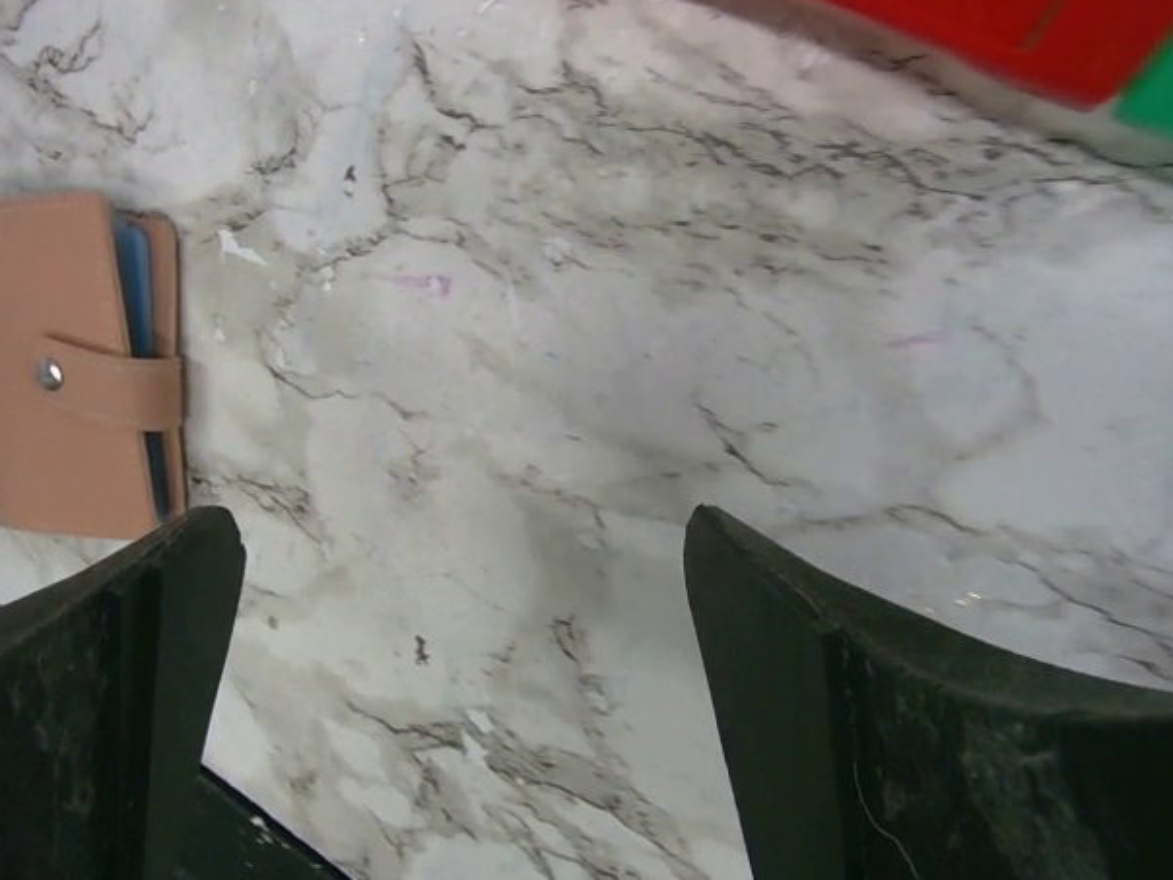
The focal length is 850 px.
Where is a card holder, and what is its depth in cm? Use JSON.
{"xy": [68, 267], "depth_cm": 24.2}
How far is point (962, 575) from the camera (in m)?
0.184
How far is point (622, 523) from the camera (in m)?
0.213
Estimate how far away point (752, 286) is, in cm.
18.9
